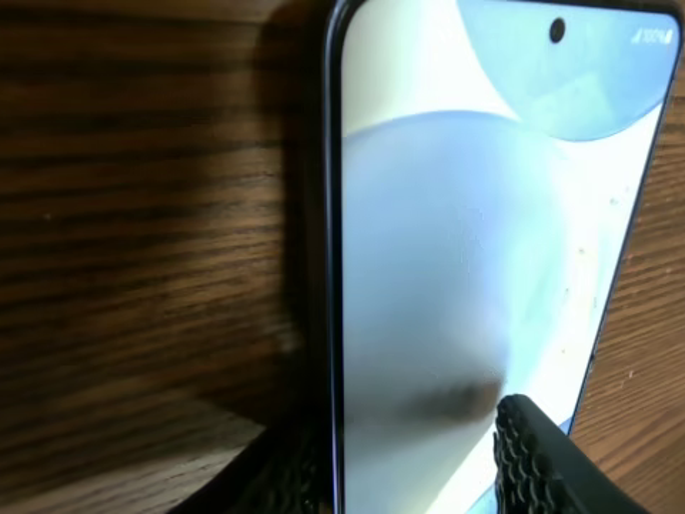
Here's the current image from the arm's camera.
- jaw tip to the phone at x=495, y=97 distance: 0.07 m
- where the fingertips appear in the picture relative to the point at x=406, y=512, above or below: above
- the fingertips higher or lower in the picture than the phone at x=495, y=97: lower
